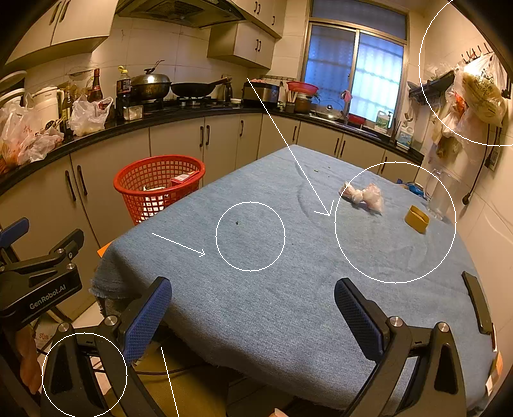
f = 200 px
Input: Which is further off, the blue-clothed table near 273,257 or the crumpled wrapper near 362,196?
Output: The crumpled wrapper
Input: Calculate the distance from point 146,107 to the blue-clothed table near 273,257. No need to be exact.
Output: 115 centimetres
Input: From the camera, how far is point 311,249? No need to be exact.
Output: 25 centimetres
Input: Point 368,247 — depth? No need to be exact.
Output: 27 centimetres
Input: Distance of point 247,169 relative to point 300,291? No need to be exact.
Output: 31 centimetres
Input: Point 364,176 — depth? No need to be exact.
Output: 57 centimetres
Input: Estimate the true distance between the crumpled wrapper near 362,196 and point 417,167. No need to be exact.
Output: 139 centimetres
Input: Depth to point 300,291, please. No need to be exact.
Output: 19 centimetres
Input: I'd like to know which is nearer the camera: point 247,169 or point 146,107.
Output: Point 247,169
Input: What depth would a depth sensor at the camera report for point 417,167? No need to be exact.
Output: 112 centimetres
